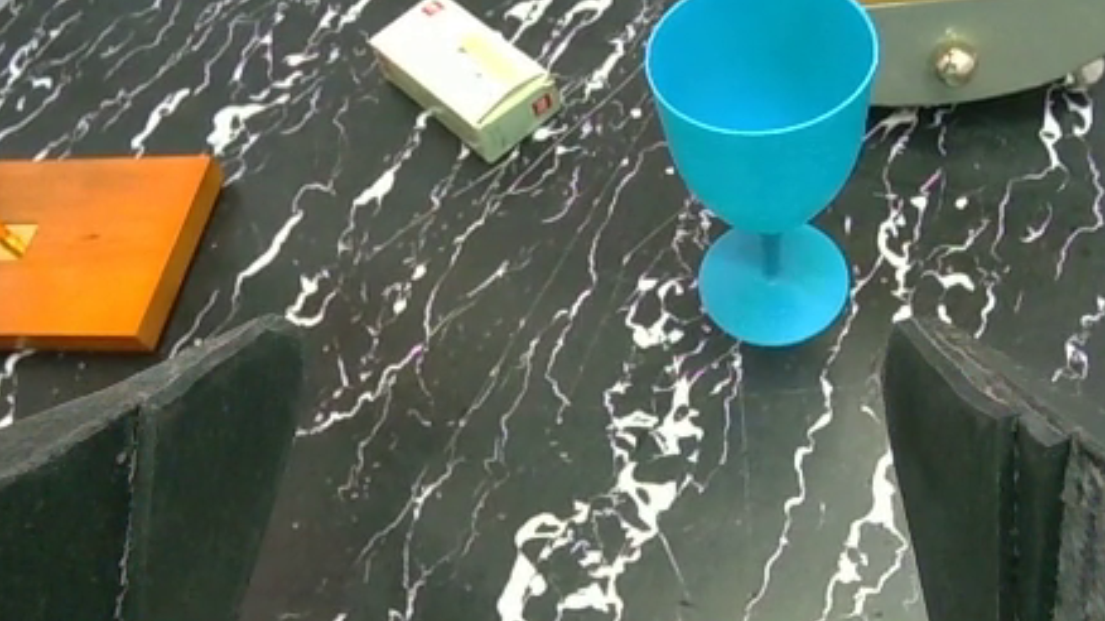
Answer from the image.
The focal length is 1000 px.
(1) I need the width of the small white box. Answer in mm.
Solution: 60 millimetres.
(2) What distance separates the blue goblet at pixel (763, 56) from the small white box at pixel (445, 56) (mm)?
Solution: 237 millimetres.
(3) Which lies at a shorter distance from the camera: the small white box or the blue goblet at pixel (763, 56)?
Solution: The blue goblet.
